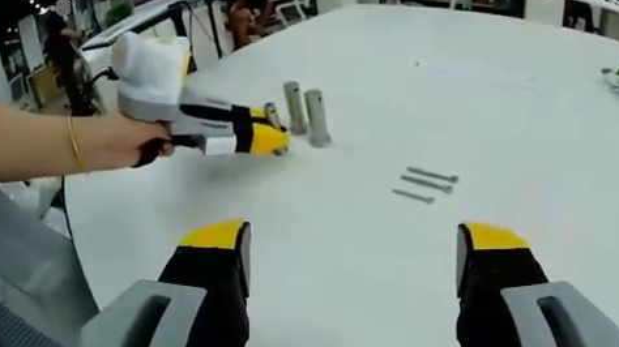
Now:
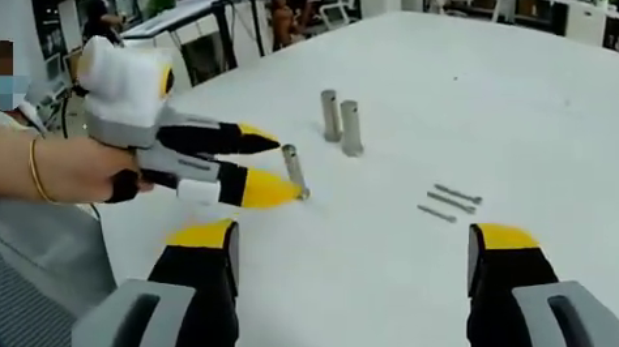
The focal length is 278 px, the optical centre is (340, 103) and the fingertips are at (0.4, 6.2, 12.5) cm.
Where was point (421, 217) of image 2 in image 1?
[397, 201]
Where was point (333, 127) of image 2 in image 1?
[298, 119]
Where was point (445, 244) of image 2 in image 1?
[424, 226]
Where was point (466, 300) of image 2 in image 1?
[455, 300]
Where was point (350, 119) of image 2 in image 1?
[315, 109]
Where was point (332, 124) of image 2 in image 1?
[297, 116]
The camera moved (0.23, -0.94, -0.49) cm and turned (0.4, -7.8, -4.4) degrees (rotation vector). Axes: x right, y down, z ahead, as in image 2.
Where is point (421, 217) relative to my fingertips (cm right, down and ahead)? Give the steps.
Match in image 1: (397, 201)
Lens distortion: too large to triangulate
Estimated depth ≈ 23.2 cm
Right of the camera ≈ 7.5 cm
Down from the camera ≈ 10.5 cm
From the fingertips = (right, down, depth) − fingertips = (7.5, 10.5, 23.2) − (0.4, 6.2, 12.5) = (7.1, 4.3, 10.7) cm
If I closed now, would that point be between the fingertips? no
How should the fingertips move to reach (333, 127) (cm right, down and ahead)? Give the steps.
Match in image 1: (298, 119)
Lens distortion: small
Corrected for the turn = (298, 119) rotated by (-0.4, 7.8, 4.4) degrees = (335, 119)
Disparity in y = 119 − 127 = -8 px, too small to triangulate
Estimated depth ≈ 34.9 cm
Right of the camera = (x − centre x) × depth ÷ focal length = (333 − 340) × 34.9 ÷ 278 = -0.9 cm
Down from the camera = (y − centre y) × depth ÷ focal length = (127 − 103) × 34.9 ÷ 278 = 3.0 cm
From the fingertips = (right, down, depth) − fingertips = (-0.9, 3.0, 34.9) − (0.4, 6.2, 12.5) = (-1.3, -3.2, 22.4) cm
If I closed now, would that point be between the fingertips? no
